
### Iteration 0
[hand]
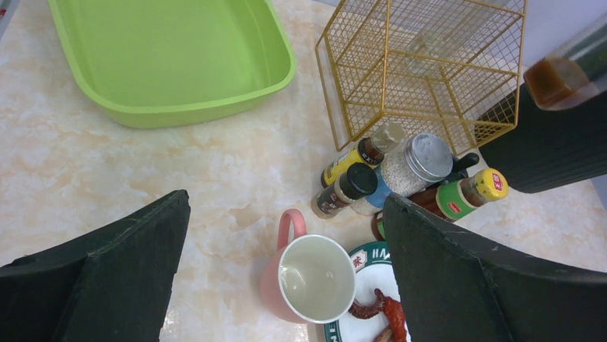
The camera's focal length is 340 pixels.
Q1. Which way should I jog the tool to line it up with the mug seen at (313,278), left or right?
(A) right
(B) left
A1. A


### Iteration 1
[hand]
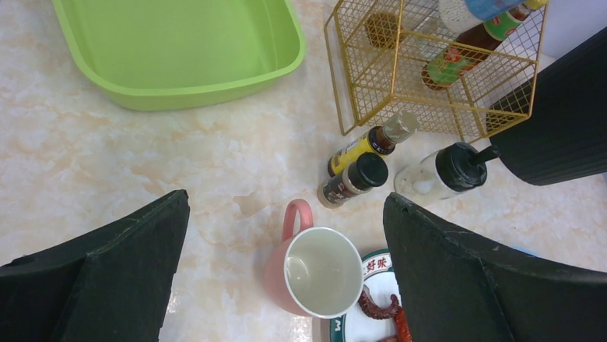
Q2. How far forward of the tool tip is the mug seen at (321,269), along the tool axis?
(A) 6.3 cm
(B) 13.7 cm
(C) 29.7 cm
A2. A


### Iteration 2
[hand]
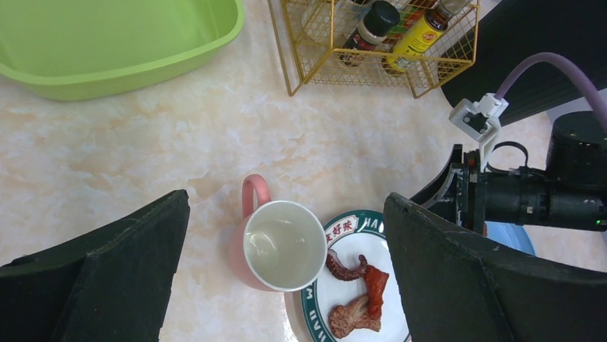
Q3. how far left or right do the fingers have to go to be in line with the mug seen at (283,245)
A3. right 0.1 cm


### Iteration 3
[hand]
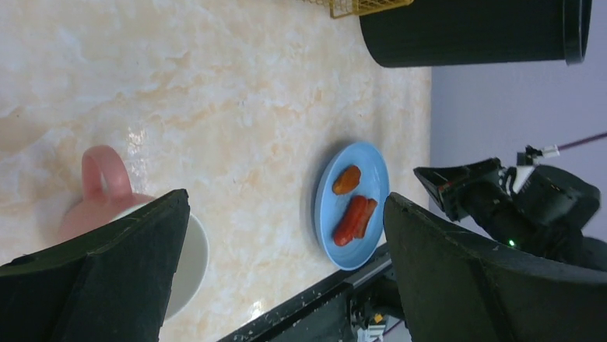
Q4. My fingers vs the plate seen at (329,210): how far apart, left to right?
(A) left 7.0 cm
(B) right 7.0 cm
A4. B

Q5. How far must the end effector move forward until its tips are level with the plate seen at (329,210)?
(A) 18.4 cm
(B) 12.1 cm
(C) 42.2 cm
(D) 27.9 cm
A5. A

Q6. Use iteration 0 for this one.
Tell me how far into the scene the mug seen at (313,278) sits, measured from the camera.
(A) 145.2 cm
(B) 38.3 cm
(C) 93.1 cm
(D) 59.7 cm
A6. B

